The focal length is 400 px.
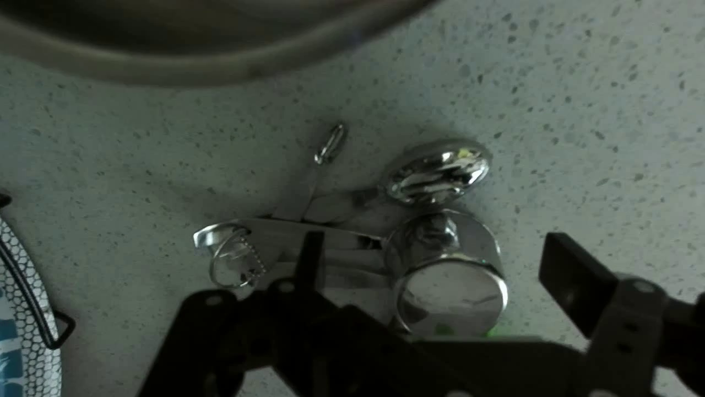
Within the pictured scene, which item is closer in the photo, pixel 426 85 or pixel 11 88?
pixel 426 85

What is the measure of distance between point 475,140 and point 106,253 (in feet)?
0.719

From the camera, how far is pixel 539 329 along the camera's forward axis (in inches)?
8.13

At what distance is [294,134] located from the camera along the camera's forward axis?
0.187 m

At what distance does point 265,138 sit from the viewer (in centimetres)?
19.0

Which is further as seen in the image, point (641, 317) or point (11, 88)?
point (11, 88)

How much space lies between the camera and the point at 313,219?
201 millimetres

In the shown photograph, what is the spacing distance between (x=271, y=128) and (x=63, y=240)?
0.522ft

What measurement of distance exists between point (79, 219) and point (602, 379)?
0.261 meters

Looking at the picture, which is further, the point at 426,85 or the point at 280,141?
the point at 280,141

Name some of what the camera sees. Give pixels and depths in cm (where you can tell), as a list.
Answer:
- wire ring [212, 269]
- measuring spoon [438, 173]: 17.4 cm
- silver measuring cup [451, 297]: 16.6 cm

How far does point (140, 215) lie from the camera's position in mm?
225

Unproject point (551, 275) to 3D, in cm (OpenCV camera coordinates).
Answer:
(7.3, 2.9, 15.2)

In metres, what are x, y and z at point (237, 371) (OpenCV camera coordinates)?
(-0.032, 0.047, 0.111)

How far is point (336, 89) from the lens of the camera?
0.571ft

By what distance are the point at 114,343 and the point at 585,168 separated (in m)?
0.304

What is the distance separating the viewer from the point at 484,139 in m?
0.171

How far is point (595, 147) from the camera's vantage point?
16.4cm
